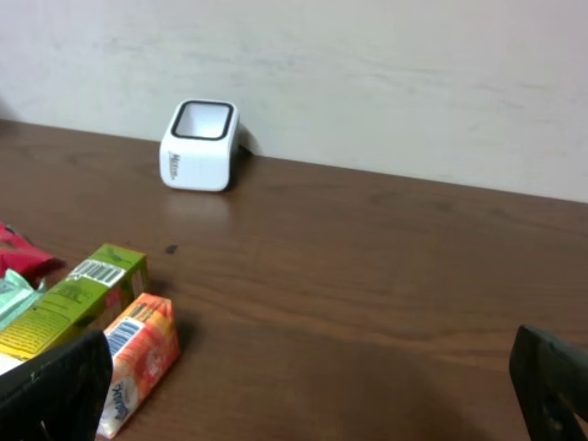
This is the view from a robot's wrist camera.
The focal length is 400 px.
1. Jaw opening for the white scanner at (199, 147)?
0.091 meters
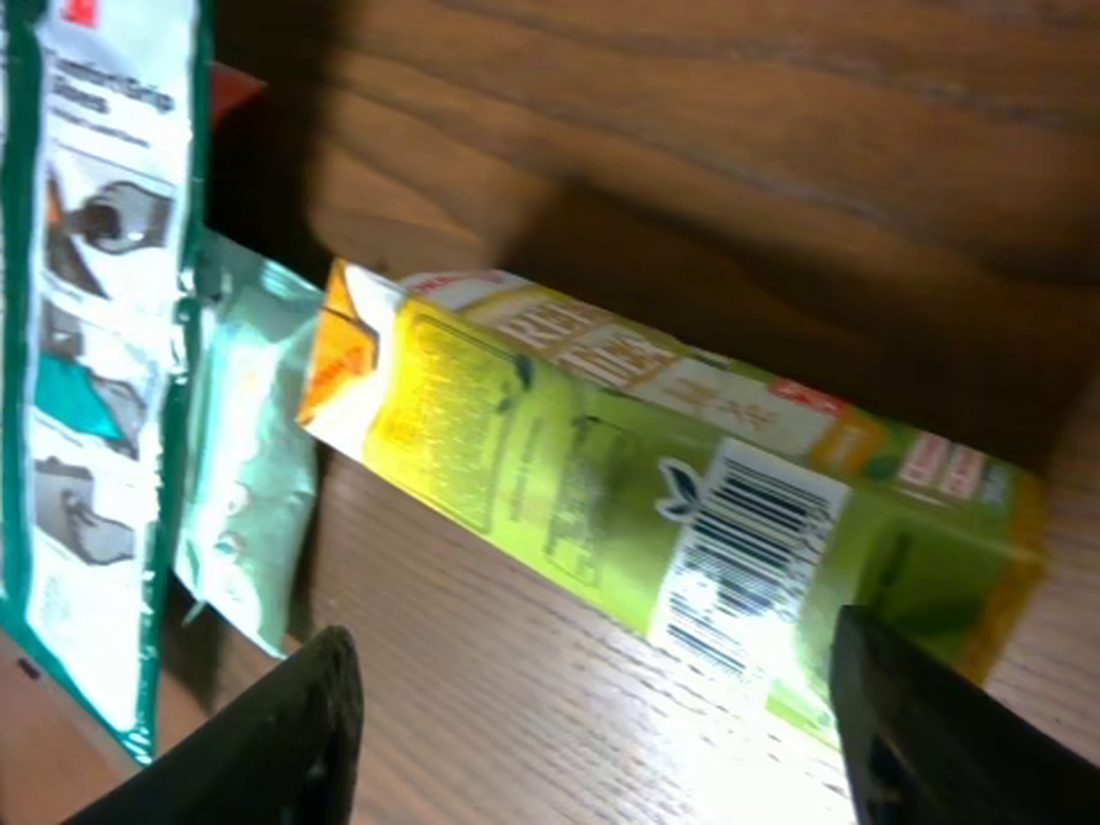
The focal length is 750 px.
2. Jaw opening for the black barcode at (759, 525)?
0.020 meters
